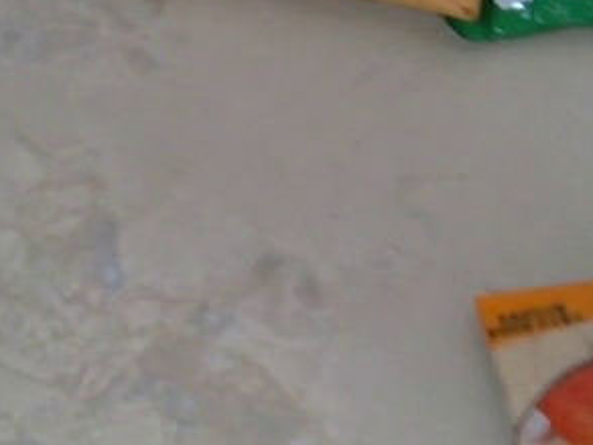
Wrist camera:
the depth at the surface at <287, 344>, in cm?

28.9 cm.

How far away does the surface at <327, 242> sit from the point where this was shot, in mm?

304 mm.

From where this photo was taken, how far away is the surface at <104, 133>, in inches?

13.7 in.

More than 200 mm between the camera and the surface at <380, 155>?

Yes.

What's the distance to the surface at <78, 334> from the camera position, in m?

0.306 m.

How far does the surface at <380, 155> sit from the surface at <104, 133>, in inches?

4.8 in.

